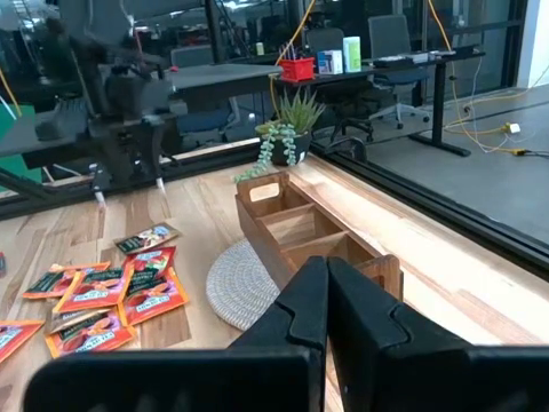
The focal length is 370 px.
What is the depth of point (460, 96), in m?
4.08
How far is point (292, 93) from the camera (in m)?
2.41
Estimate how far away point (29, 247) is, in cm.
52.7
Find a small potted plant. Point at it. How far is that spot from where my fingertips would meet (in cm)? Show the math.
Where the fingertips would meet: at (332, 270), depth ≈ 10.9 cm
Small potted plant: at (284, 133), depth ≈ 69.3 cm
Ahead = object depth − fingertip depth = 69.3 − 10.9 = 58.4 cm
Right of the fingertips ≈ -3.3 cm
Down from the fingertips ≈ -15.7 cm
Distance = √(ahead² + right² + down²) = √(58.4² + (-3.3)² + (-15.7)²) = 60.6 cm
